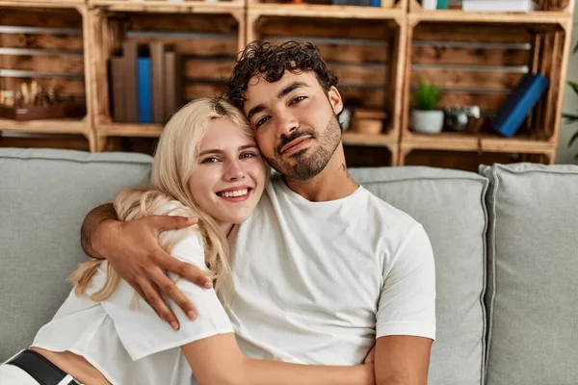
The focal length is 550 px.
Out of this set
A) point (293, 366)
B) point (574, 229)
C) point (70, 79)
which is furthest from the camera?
point (70, 79)

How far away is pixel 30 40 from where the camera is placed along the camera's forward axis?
2.38m

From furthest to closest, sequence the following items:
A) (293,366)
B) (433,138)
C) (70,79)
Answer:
(70,79), (433,138), (293,366)

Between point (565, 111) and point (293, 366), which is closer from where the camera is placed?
point (293, 366)

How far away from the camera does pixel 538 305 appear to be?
4.38 ft

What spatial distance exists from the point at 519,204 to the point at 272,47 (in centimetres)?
74

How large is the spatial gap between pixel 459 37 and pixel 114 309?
71.8 inches

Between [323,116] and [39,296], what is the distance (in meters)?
0.86

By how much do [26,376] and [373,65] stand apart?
1788 mm

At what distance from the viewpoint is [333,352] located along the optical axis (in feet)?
3.86

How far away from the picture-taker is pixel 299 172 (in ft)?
4.09

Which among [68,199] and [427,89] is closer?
[68,199]

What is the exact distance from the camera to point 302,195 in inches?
52.9

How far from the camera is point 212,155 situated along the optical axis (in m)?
1.22

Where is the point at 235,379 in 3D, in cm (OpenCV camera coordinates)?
(-10, 35, 102)

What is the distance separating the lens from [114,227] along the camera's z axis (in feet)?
3.81

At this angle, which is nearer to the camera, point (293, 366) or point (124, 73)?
point (293, 366)

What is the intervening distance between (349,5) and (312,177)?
93 centimetres

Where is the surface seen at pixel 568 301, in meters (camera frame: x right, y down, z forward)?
(0.67, 0.26, 1.32)

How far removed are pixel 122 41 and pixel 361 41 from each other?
100 centimetres

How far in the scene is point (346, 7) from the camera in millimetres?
1916

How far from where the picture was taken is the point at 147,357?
112 centimetres

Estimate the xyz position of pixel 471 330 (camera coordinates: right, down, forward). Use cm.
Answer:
(45, 34, 136)
